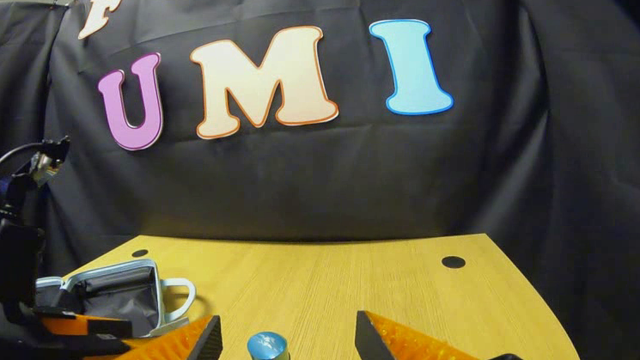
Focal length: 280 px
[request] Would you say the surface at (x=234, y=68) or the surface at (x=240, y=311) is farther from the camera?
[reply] The surface at (x=234, y=68).
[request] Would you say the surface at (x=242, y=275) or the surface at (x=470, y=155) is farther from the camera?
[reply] The surface at (x=470, y=155).
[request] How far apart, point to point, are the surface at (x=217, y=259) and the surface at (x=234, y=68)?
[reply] Approx. 22.9 in.
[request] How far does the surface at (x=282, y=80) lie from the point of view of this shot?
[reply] Approx. 26.0 in.
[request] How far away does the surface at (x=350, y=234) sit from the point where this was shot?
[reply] Approx. 29.7 in.
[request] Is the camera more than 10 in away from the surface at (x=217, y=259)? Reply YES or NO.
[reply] YES.
